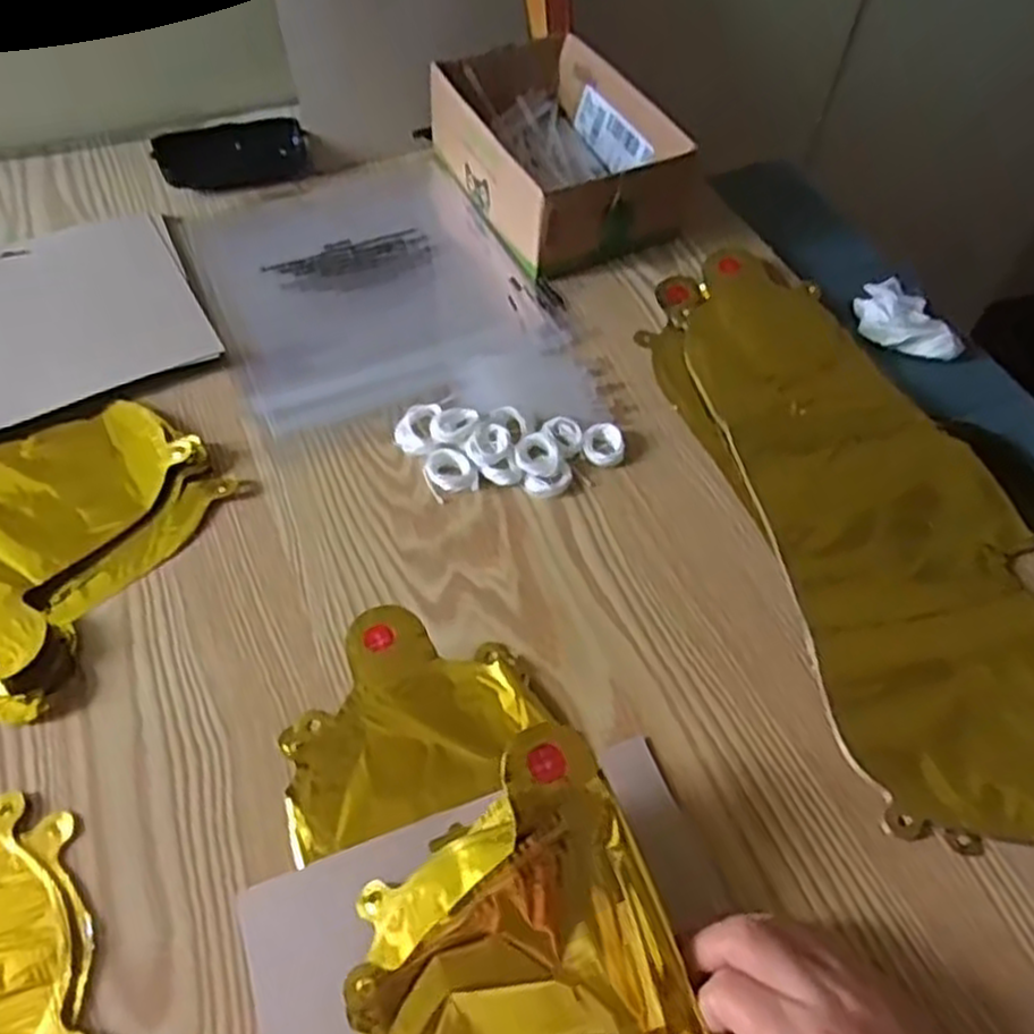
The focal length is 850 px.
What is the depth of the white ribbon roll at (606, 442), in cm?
50.3
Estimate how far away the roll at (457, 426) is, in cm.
50.1
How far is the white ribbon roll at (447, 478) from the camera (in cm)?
48.8
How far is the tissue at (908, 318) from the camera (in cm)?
60.1
